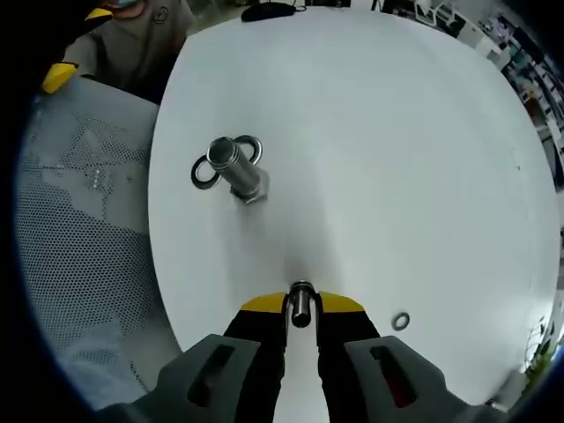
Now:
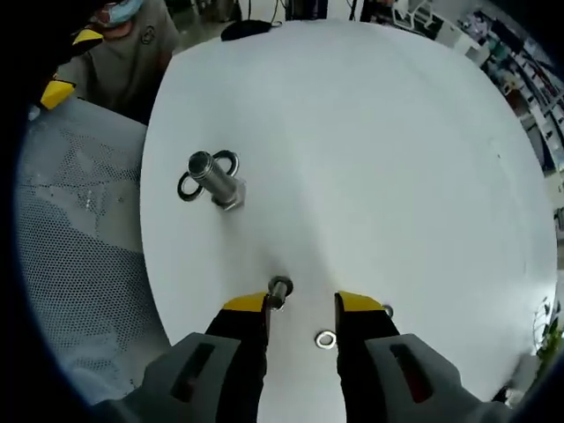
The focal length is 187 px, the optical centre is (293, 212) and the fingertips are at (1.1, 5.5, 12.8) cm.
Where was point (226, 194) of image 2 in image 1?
[249, 186]
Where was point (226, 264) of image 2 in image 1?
[243, 261]
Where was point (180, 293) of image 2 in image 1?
[189, 287]
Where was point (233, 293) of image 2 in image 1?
[250, 292]
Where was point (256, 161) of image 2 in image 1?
[275, 151]
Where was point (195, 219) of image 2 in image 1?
[210, 210]
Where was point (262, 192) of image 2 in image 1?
[283, 184]
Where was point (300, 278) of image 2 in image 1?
[318, 280]
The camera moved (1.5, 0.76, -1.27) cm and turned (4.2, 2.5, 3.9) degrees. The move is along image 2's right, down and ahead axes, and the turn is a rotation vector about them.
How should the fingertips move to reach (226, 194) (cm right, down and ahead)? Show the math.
In image 1: (249, 186)
Lens distortion: too large to triangulate
Depth by eye ≈ 14.3 cm
Right of the camera ≈ -5.3 cm
Down from the camera ≈ -1.5 cm
From the fingertips = (right, down, depth) - fingertips = (-5.3, -1.5, 14.3) - (1.1, 5.5, 12.8) = (-6.4, -7.0, 1.5) cm
If I closed now, would that point be between the fingertips? no
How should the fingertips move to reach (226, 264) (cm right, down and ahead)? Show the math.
In image 1: (243, 261)
Lens distortion: too large to triangulate
Depth by eye ≈ 15.7 cm
Right of the camera ≈ -6.0 cm
Down from the camera ≈ 4.7 cm
From the fingertips = (right, down, depth) - fingertips = (-6.0, 4.7, 15.7) - (1.1, 5.5, 12.8) = (-7.1, -0.8, 2.9) cm
If I closed now, would that point be between the fingertips? no
